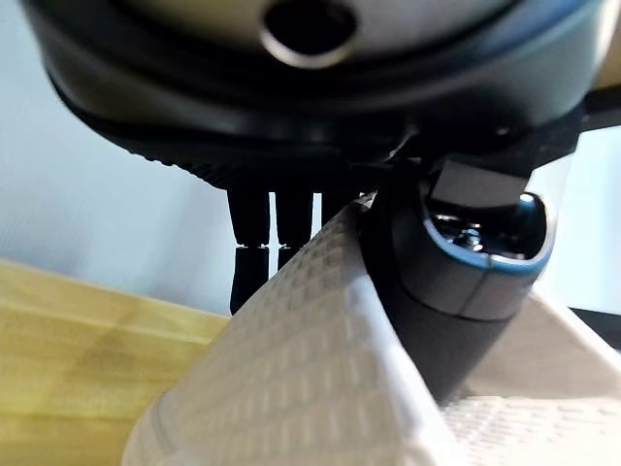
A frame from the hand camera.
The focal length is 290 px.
From the camera, how far is point (x=397, y=282)? [m]
Answer: 0.063 m
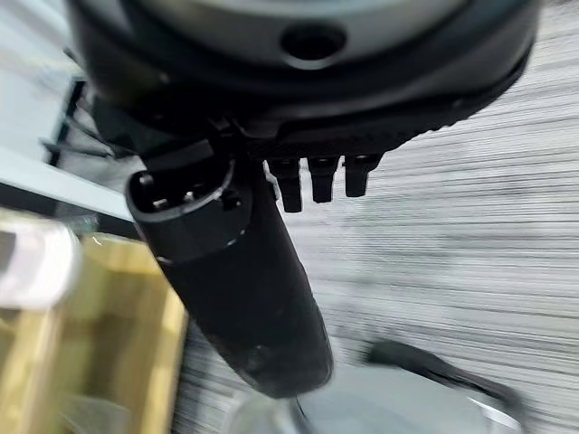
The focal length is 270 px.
From the camera, how far is point (x=233, y=344)? [m]
Answer: 0.079 m
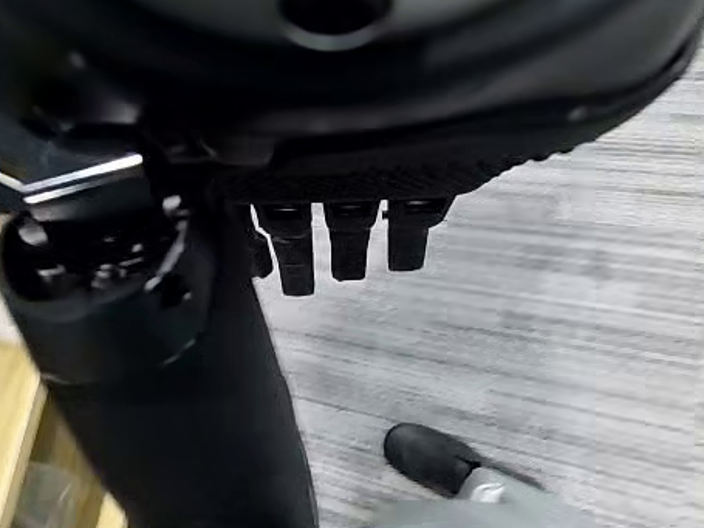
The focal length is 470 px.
From the camera, how far is point (x=266, y=366)? [m]
Answer: 0.073 m
